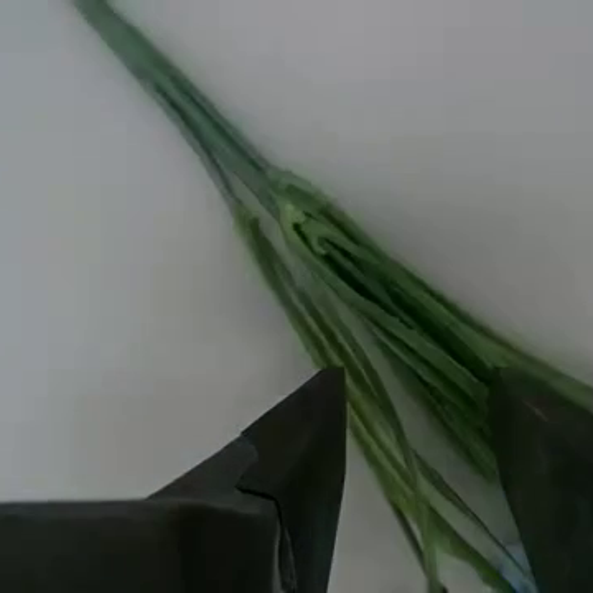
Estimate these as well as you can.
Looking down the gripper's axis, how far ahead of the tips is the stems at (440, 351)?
1.0 cm
